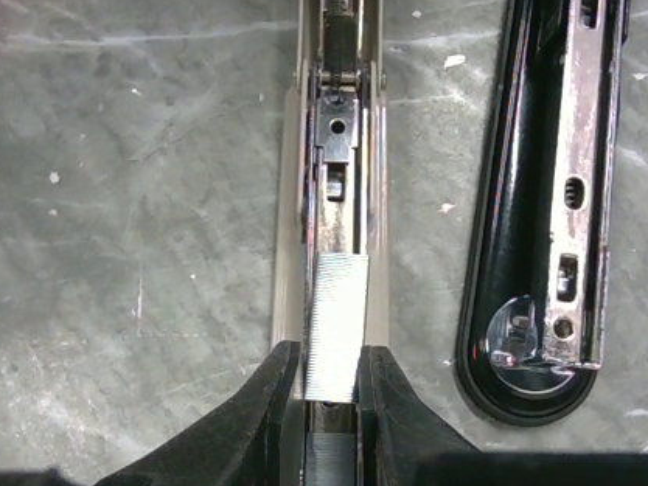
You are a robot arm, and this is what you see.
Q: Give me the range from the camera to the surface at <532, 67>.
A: 20.3 cm.
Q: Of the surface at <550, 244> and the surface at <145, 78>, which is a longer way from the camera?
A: The surface at <145, 78>.
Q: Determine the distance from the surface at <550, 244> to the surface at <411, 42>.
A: 8.4 cm.
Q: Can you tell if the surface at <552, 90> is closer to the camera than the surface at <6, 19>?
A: Yes.
